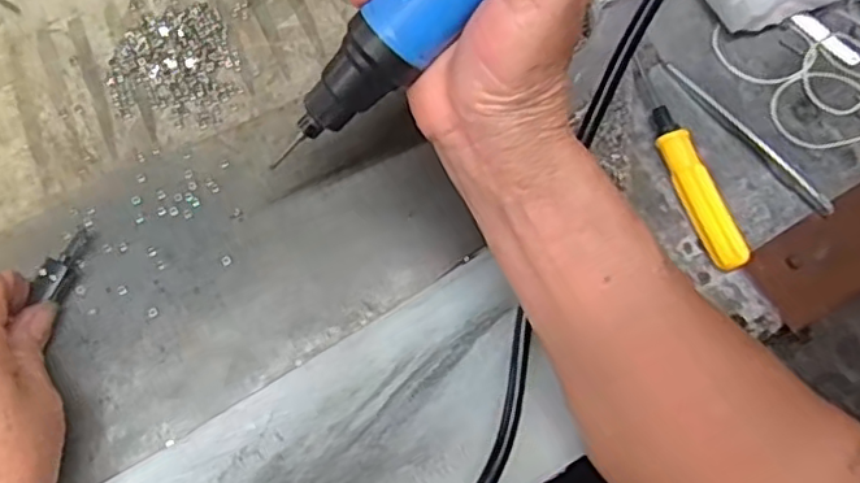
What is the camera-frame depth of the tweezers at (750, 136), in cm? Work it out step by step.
Edges: (667, 62), (831, 214)
True size across the line of sight: about 11.1 cm
Apparent size = sqrt((831 - 667)^2 + (214 - 62)^2) = 224 px
Focal length: about 740 px
Depth = focal length * true size / apparent size = 740 * 11.1 / 224 = 36.7 cm
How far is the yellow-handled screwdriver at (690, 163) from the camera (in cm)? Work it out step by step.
Edges: (636, 71), (740, 269)
True size across the line of sight: about 10.9 cm
Apparent size = sqrt((740 - 636)^2 + (269 - 71)^2) = 224 px
Depth = focal length * true size / apparent size = 740 * 10.9 / 224 = 36.0 cm
